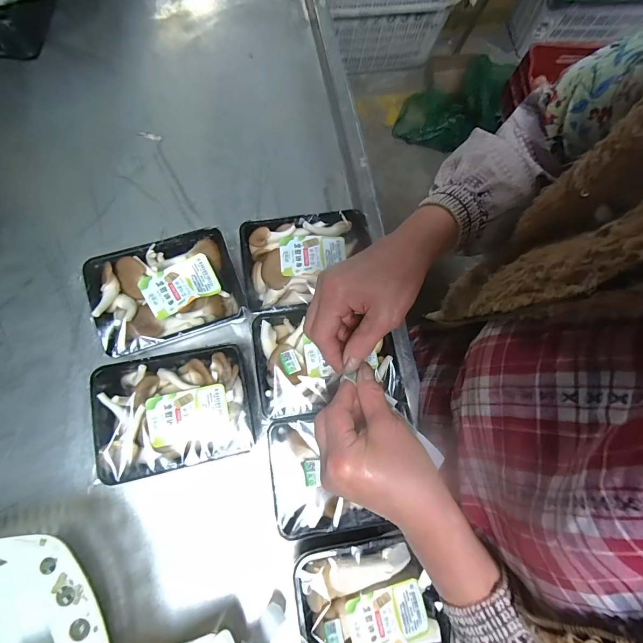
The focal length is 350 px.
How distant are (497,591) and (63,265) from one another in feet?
1.846

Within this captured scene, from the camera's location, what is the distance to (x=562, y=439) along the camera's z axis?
0.189 metres

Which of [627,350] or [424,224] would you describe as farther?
[424,224]

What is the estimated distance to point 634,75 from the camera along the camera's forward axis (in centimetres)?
20.7

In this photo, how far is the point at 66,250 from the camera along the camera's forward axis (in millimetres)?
467

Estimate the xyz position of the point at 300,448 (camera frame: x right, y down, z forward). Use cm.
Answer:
(-2.3, 14.2, 39.6)

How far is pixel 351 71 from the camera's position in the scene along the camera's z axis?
1486mm

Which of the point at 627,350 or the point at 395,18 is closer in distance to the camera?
the point at 627,350

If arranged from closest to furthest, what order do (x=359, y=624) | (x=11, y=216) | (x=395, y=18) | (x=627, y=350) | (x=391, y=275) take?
(x=627, y=350) < (x=391, y=275) < (x=359, y=624) < (x=11, y=216) < (x=395, y=18)

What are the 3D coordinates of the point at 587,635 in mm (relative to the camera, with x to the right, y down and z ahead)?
(128, 151, 170)

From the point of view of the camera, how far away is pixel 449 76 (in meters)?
1.514

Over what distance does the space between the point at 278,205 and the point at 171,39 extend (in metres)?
0.338

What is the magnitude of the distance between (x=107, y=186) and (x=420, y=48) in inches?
58.35

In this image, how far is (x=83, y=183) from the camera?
49.3 cm

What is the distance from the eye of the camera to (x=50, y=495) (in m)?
0.399

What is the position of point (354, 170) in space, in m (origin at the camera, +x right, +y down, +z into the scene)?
(0.047, -0.213, 0.500)

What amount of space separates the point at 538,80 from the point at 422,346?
1436 millimetres

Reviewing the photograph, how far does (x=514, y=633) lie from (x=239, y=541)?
0.305 metres

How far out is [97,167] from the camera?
1.638 ft

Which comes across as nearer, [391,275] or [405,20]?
[391,275]

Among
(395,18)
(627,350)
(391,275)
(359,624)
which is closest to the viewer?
(627,350)

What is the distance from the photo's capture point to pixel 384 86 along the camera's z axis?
1.592 meters

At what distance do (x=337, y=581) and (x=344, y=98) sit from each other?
0.615 meters
